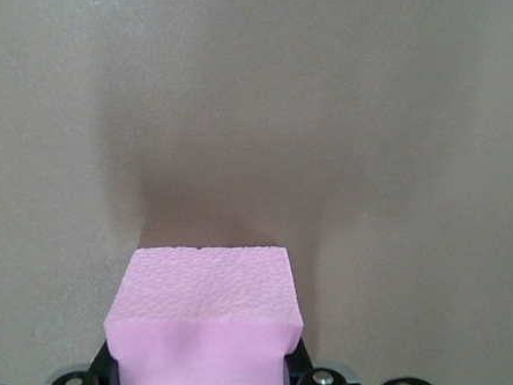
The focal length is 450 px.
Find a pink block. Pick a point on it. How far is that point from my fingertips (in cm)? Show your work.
Where the fingertips would meet: pixel (206, 338), depth ≈ 16.4 cm
Pink block: pixel (203, 323), depth ≈ 12.6 cm
Ahead = object depth - fingertip depth = 12.6 - 16.4 = -3.8 cm
Right of the fingertips ≈ 0.2 cm
Down from the fingertips ≈ -1.8 cm
Straight-line distance = √(ahead² + right² + down²) = √((-3.8)² + 0.2² + (-1.8)²) = 4.2 cm
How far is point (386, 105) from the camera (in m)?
0.176
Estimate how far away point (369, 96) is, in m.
0.175
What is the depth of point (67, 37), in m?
0.163
